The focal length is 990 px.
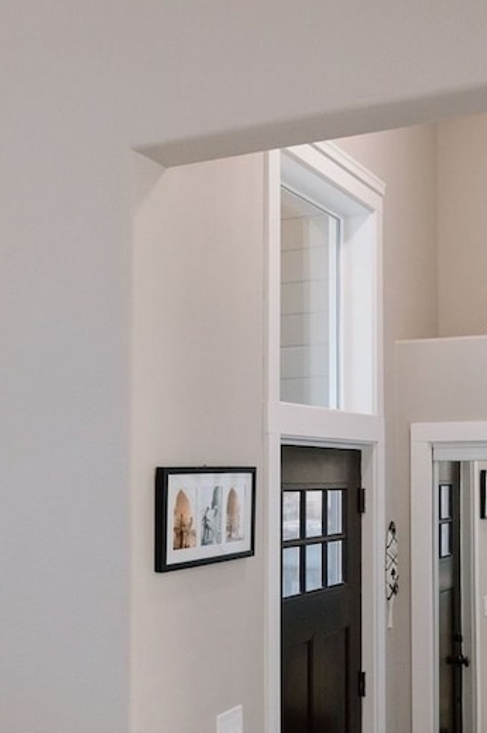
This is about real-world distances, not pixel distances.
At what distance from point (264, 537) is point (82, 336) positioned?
2.98 feet

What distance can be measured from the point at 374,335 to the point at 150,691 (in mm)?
1993

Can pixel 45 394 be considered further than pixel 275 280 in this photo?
No

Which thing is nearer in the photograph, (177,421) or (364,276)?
(177,421)

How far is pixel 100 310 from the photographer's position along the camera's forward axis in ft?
7.92

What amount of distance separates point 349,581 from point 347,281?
46.5 inches

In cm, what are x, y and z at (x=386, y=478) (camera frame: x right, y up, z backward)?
(58, -45, -402)

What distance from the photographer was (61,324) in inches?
96.9

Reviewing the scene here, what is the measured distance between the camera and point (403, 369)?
13.8ft

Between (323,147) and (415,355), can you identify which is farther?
(415,355)

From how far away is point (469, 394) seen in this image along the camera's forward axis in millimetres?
4090

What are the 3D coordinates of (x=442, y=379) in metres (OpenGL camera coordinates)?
(0.83, -0.06, -4.14)

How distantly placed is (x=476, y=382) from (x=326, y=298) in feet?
2.41

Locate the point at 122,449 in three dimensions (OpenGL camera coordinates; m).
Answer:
(-0.29, -0.20, -2.34)

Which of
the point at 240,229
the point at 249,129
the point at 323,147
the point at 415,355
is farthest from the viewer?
the point at 415,355

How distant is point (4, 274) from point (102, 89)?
1.68 feet

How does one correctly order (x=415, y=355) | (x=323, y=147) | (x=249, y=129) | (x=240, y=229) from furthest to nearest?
(x=415, y=355), (x=323, y=147), (x=240, y=229), (x=249, y=129)

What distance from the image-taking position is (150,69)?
7.96ft

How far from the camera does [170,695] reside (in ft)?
7.98

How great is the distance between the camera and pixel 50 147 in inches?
100

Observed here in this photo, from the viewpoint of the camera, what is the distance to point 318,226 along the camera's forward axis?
3.81 m

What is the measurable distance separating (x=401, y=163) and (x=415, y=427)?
1.15 metres

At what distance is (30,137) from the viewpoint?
2.58 metres
